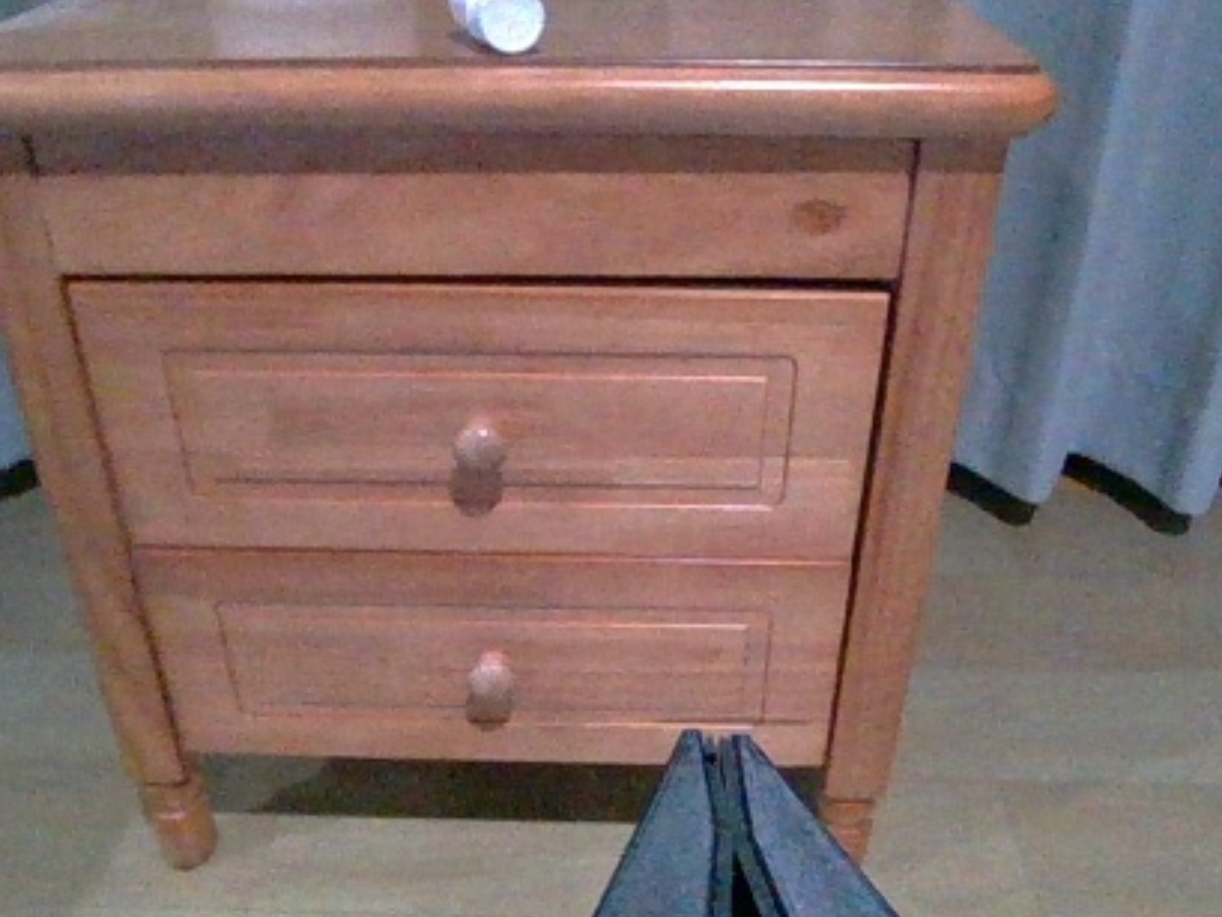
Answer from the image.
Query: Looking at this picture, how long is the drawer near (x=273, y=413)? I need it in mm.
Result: Around 377mm.
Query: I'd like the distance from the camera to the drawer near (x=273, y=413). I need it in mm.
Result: Around 584mm.
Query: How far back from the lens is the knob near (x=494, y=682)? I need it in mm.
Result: Around 667mm.
